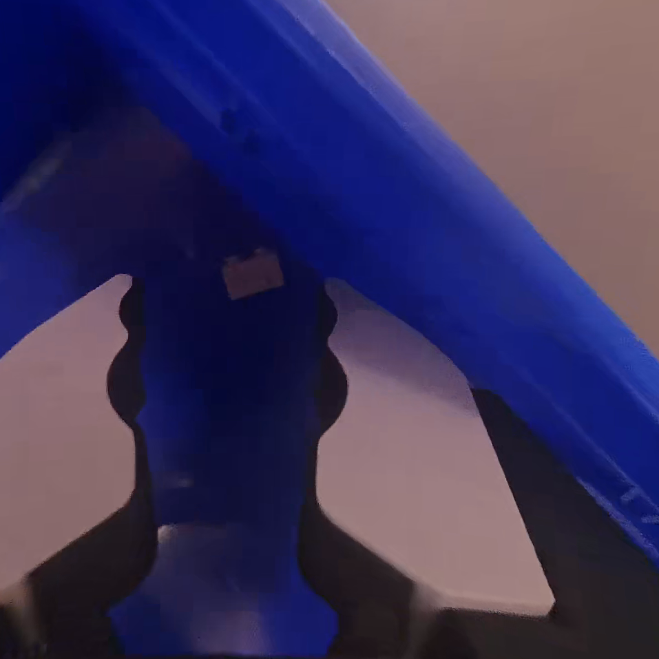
depth to pixel (307, 96): 0.063 metres.
depth to pixel (516, 368): 0.091 metres.
depth to pixel (49, 587): 0.059 metres.
